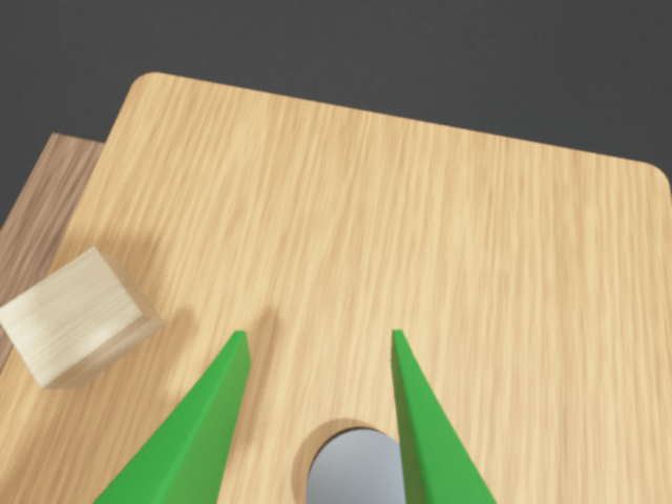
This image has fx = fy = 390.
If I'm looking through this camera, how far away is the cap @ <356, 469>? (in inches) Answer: 7.0
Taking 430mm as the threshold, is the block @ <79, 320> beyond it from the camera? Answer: Nope.
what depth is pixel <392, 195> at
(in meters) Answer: 0.243
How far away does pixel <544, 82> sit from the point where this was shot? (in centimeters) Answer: 147.9
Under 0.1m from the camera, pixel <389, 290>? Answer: Nope.
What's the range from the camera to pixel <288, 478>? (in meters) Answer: 0.190
